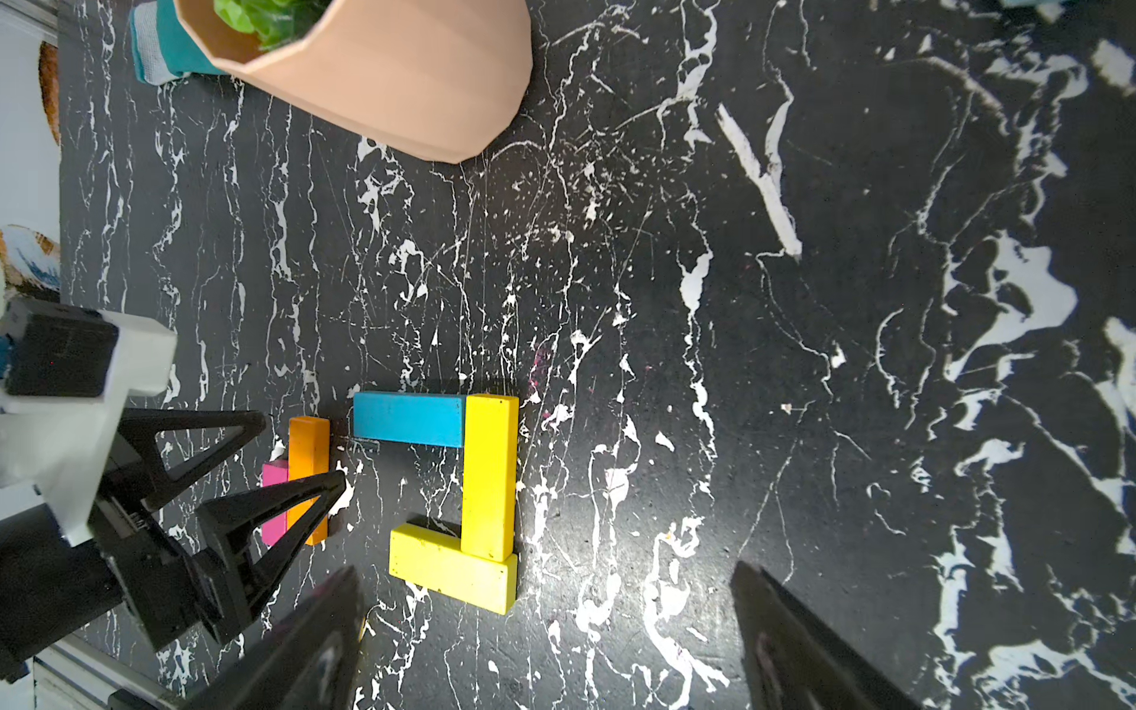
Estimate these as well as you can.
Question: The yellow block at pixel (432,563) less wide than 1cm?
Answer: no

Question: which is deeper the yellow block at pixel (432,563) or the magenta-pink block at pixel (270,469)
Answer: Farther: the magenta-pink block

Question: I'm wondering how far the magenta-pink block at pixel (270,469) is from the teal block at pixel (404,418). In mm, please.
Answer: About 142mm apart.

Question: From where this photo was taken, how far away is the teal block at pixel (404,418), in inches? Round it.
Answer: Depth: 10in.

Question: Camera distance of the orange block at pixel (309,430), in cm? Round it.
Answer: Roughly 30cm.

